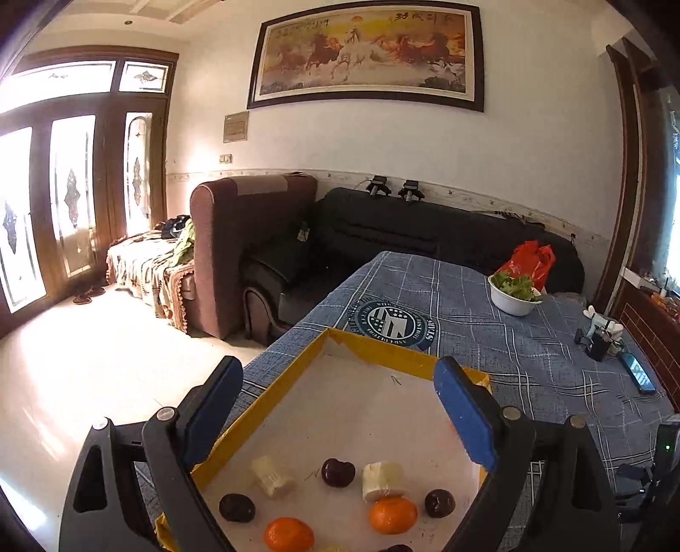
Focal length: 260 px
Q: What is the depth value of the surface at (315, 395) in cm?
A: 27.9 centimetres
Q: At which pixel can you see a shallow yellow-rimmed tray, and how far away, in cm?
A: (374, 346), 33.1 centimetres
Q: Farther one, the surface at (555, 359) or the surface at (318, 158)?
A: The surface at (318, 158)
